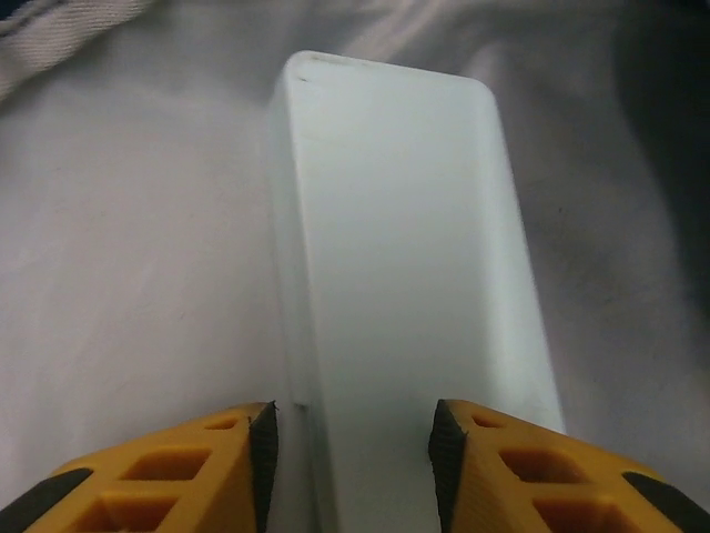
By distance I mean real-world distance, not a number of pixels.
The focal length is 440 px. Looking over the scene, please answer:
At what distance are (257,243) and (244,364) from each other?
0.031 metres

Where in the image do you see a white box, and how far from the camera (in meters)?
(388, 200), 0.107 meters

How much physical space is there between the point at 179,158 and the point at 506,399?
102 mm

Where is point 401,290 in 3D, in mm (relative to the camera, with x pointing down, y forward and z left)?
(6, 104, -12)

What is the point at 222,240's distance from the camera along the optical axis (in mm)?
110

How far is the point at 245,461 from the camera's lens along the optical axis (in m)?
0.071

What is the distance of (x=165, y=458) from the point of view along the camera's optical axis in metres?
0.072

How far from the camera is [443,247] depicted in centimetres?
11.1

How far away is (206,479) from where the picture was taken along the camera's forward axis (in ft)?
0.202

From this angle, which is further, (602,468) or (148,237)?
(148,237)

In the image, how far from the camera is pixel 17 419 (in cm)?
8.9

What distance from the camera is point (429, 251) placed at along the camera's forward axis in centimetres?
10.9

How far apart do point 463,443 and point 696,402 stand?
0.470ft

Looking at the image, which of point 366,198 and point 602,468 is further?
point 366,198

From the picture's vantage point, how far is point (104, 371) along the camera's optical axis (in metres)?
0.096

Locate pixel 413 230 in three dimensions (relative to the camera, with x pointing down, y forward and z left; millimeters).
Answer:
(-8, 108, -15)
